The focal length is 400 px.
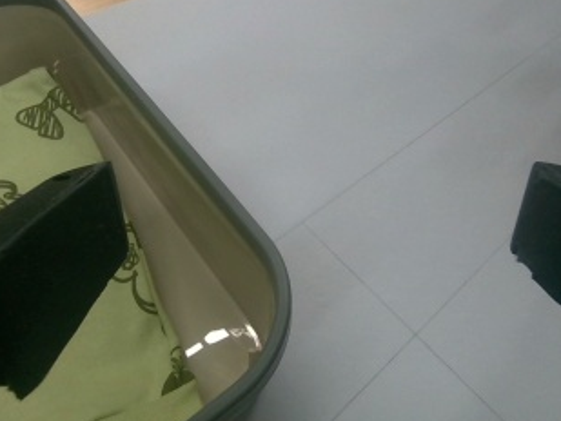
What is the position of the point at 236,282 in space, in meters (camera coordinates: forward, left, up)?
(0.199, 0.022, -0.036)

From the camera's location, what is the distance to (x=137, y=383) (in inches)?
6.59

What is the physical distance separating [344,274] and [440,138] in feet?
0.452

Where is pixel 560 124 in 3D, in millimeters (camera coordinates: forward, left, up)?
(301, -220, 68)

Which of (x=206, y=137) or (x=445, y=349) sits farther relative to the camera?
(x=206, y=137)

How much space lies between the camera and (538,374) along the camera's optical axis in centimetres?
19.7

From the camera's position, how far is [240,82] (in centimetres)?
32.1

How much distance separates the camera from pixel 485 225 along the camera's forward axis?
0.247m

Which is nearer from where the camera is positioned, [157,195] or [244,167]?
[157,195]

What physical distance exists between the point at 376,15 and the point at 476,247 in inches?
10.19

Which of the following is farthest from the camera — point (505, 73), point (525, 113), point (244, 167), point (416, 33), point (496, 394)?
point (416, 33)

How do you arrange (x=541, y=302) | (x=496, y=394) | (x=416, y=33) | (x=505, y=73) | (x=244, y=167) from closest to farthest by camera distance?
(x=496, y=394) → (x=541, y=302) → (x=244, y=167) → (x=505, y=73) → (x=416, y=33)

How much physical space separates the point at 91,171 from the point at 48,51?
9.09 inches

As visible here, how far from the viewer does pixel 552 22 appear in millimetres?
380

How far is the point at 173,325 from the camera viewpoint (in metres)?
0.208

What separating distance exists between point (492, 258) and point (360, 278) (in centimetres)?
8.4

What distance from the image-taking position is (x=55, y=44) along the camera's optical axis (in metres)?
0.253

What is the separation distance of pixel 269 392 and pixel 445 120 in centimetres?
23.4

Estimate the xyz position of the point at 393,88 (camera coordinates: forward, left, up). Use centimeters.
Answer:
(32.1, -9.3, 10.1)

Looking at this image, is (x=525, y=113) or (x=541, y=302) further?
(x=525, y=113)

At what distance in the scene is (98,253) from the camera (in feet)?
0.261

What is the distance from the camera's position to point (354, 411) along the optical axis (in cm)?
18.7

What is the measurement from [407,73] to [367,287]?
204mm
